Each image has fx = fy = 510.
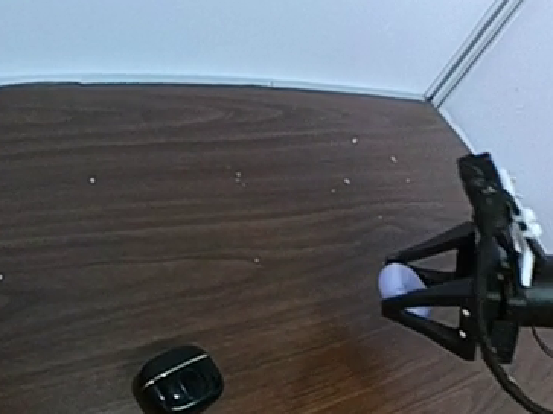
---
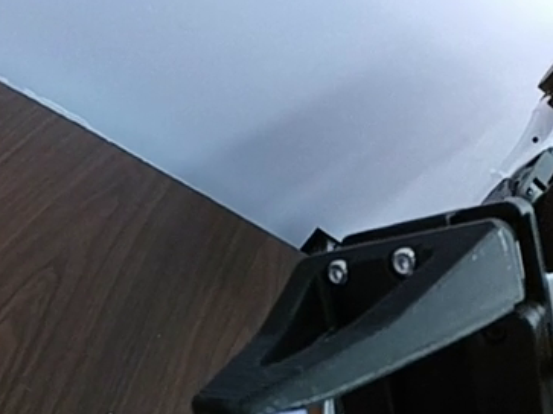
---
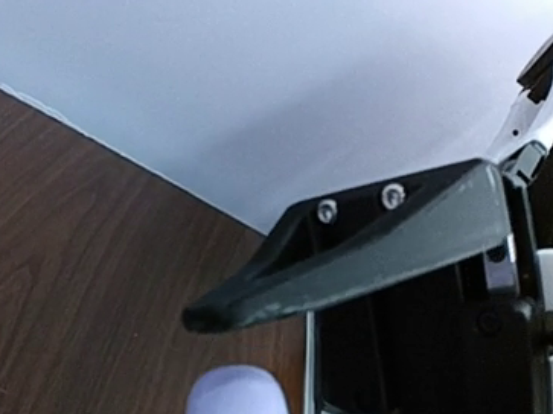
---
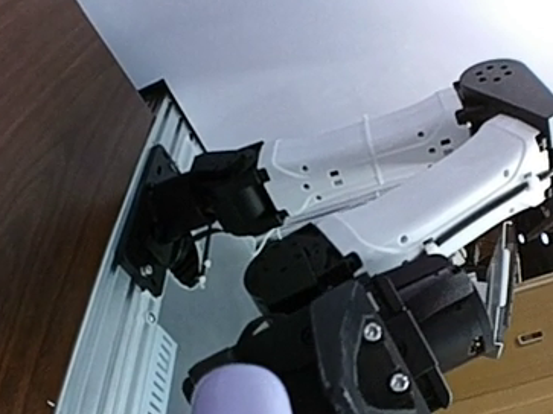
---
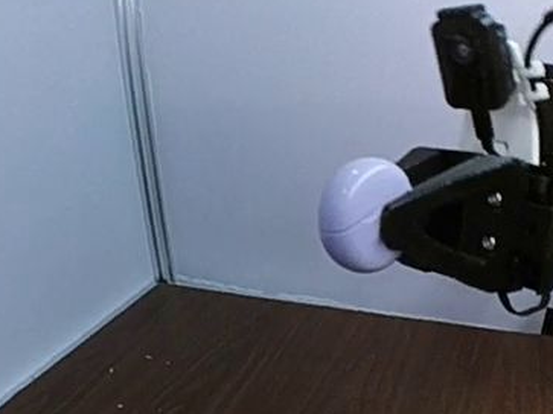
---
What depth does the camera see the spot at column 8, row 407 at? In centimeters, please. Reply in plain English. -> About 58.9 cm from the camera.
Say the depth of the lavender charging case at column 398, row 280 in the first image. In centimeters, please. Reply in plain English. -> Approximately 38.8 cm.
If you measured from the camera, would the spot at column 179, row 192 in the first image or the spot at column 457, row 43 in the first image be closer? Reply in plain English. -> The spot at column 179, row 192 in the first image is the nearer one.
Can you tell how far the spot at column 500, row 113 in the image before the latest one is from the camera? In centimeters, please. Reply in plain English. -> Maybe 37.0 cm.
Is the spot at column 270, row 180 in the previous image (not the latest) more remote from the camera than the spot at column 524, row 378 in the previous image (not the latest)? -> No.
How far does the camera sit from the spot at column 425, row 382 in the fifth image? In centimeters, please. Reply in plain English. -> Around 60.5 cm.
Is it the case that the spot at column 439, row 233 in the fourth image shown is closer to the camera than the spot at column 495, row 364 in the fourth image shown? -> Yes.
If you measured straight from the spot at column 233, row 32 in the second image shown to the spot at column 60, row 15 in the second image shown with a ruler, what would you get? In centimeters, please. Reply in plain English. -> About 23.7 cm.
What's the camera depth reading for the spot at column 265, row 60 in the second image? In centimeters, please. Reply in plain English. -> It's roughly 63.0 cm from the lens.
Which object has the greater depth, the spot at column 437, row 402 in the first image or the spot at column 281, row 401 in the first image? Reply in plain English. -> The spot at column 437, row 402 in the first image is deeper.
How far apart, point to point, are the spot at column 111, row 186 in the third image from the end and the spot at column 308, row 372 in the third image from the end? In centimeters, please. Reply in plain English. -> It comes to 29.5 cm.
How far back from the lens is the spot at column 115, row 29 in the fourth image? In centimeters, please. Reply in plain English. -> 62.7 cm.
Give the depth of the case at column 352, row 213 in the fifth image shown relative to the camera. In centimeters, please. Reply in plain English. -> 20.1 cm or so.
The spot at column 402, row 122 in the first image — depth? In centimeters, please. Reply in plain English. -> Depth: 73.7 cm.
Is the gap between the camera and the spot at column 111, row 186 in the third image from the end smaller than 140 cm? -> Yes.
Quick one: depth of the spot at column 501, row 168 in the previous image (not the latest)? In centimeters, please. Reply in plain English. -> Maybe 33.5 cm.
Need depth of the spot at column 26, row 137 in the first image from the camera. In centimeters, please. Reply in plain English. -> It's about 41.0 cm away.
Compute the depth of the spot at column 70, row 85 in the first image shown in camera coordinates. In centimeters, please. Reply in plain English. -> 47.9 cm from the camera.
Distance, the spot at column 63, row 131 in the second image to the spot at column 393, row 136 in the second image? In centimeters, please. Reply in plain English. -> Close to 41.7 cm.
